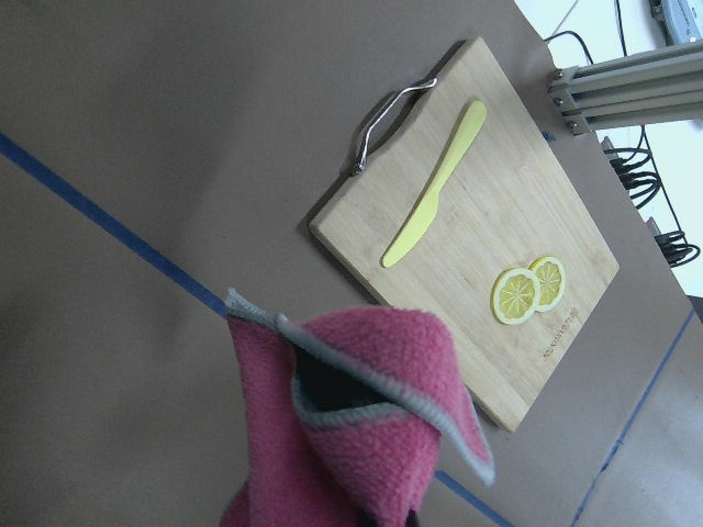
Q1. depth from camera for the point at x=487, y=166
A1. 0.480 meters

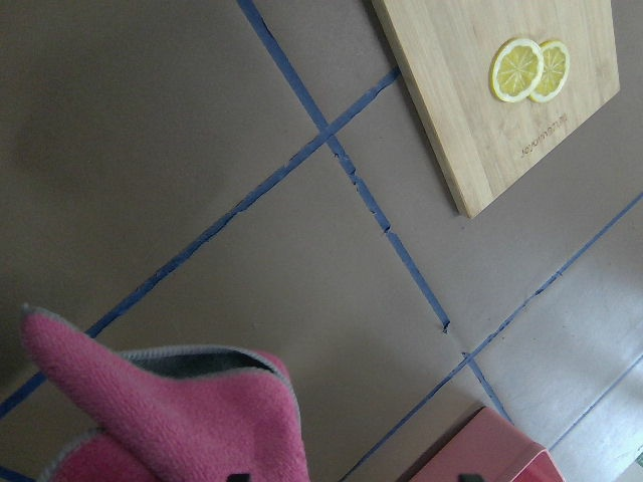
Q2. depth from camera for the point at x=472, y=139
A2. 0.462 meters

